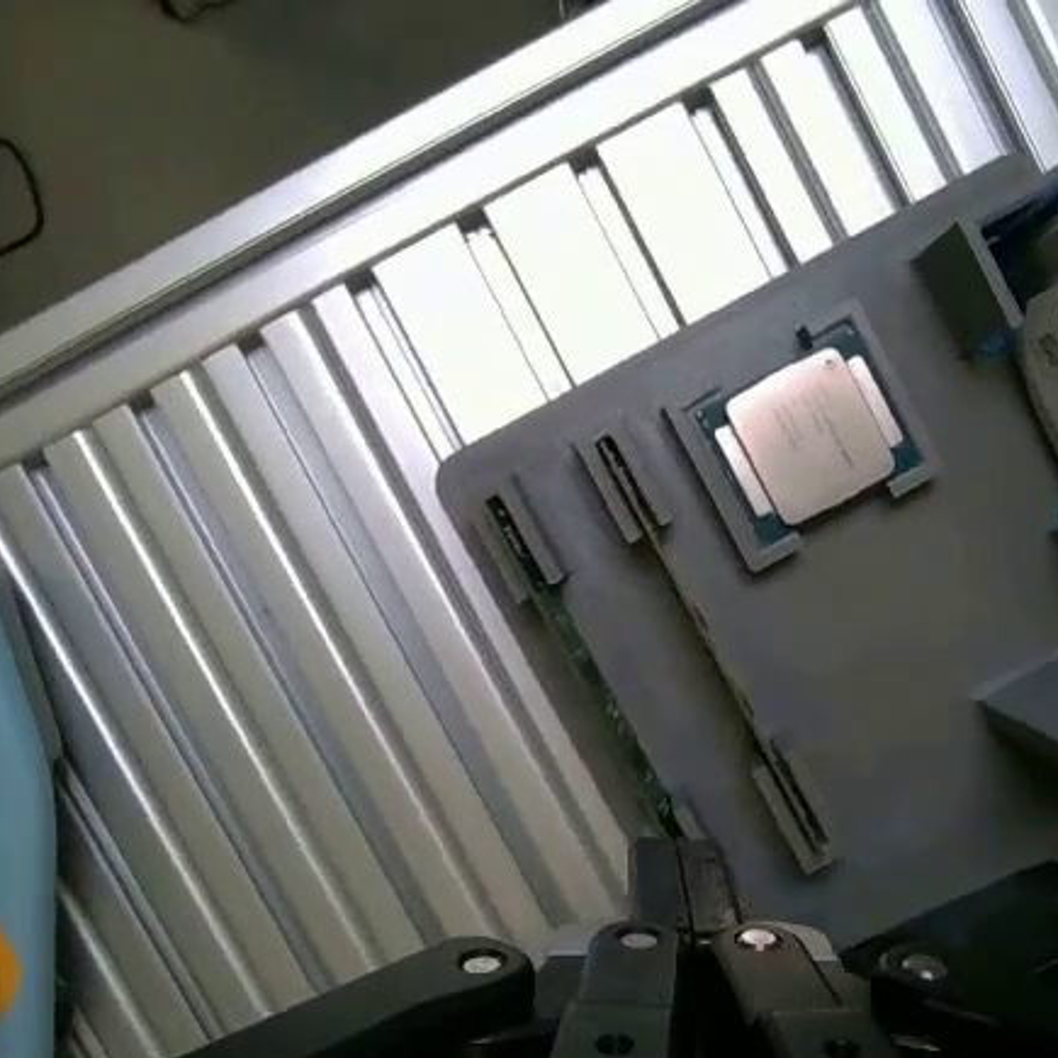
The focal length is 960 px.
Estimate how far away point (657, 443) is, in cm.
29.5
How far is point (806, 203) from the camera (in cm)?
29.6
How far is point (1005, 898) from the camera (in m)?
0.265
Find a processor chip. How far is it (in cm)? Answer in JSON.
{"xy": [806, 426], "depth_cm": 27.9}
